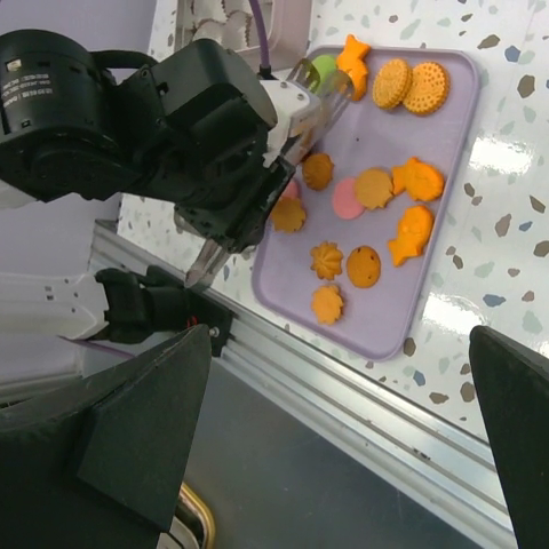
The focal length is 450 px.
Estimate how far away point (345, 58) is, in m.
0.462
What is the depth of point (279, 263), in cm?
54.4
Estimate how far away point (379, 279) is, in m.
0.464
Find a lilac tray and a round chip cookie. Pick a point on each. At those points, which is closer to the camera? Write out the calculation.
Lilac tray: at (371, 137), depth: about 46.7 cm
Round chip cookie: at (427, 96), depth: about 41.8 cm
Depths: 41.8 < 46.7
Closer to the camera: round chip cookie
